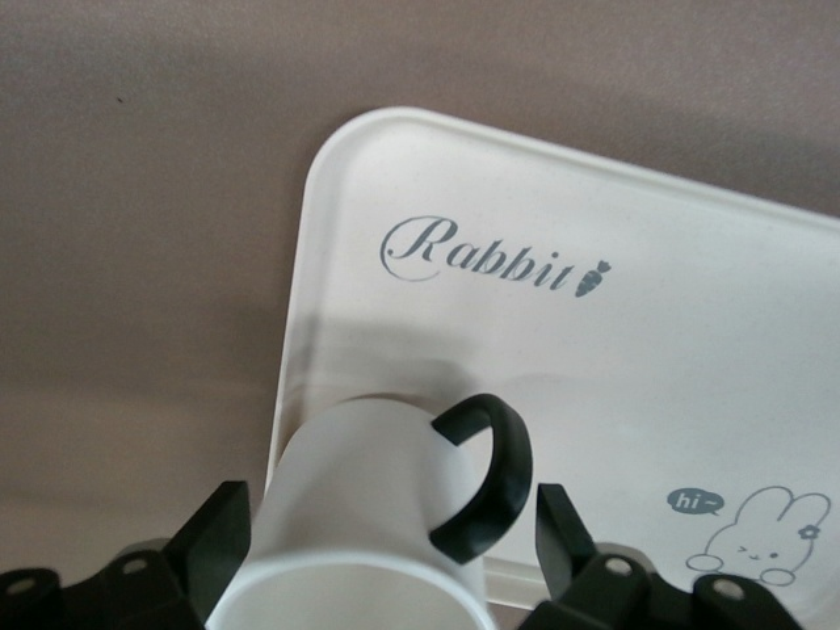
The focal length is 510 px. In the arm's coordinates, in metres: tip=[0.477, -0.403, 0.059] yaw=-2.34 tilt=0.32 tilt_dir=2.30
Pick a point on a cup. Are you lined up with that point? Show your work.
Cup: at (374, 505)
Spot straight below the gripper: (392, 513)
Error right in the image ≈ -0.005 m
Error up in the image ≈ 0.005 m
Image right, in the arm's axes = (cos(yaw), sin(yaw)) = (cos(-2.34), sin(-2.34)) = (-0.696, -0.718)
Image up, in the arm's axes = (-sin(yaw), cos(yaw)) = (0.718, -0.696)
Move = error right × image right + error up × image up = -0.005 × (-0.696, -0.718) + 0.005 × (0.718, -0.696) = (0.007, 0.000) m
New position = tip + move = (0.477, -0.403) + (0.007, 0.000) = (0.484, -0.403) m
Distance to move = √(0.007² + 0.000²) = 0.007 m
Lined up (within 0.02 m)? 0.007 < 0.02, so yes
